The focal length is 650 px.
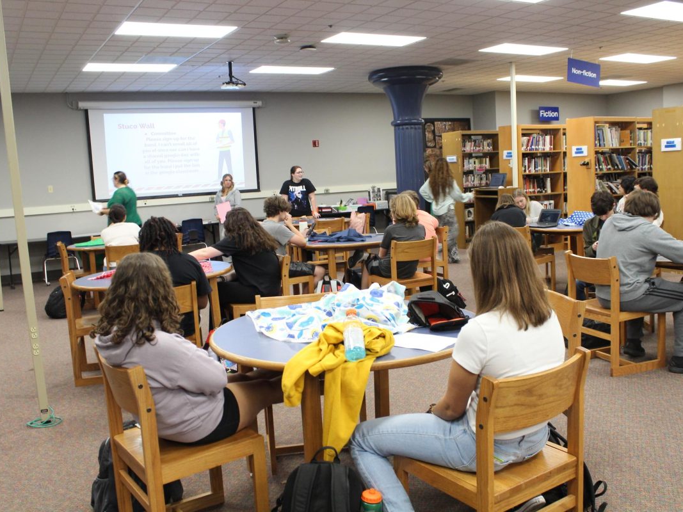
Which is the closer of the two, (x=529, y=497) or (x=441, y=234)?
(x=529, y=497)

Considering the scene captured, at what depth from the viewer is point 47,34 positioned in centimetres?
632

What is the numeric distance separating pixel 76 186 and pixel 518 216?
6919mm

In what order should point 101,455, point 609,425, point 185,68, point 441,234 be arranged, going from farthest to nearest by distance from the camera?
point 185,68
point 441,234
point 609,425
point 101,455

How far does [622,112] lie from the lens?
14.9m

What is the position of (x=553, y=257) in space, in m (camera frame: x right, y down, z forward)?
(2.22, 0.02, 6.80)

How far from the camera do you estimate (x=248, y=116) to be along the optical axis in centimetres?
1129

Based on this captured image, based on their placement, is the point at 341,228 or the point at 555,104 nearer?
the point at 341,228

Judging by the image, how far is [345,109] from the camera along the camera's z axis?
12187 mm

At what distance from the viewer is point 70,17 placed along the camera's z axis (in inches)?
228

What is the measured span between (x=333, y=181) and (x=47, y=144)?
192 inches

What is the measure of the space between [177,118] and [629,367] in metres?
8.60

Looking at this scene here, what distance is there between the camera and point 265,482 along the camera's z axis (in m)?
2.36

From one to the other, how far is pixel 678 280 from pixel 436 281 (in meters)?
3.12

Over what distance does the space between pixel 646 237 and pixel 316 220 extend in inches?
174

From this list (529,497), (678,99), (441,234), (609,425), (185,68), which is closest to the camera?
(529,497)

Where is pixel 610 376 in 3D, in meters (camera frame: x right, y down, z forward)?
(1.73, 0.77, 4.17)

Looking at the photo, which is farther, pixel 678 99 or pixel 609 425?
pixel 678 99

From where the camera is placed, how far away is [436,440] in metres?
2.09

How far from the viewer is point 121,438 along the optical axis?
2.43 m

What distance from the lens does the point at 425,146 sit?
43.2 ft

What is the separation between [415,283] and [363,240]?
2.48ft

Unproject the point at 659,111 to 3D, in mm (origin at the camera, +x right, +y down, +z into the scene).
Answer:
(4198, -1914, 8570)
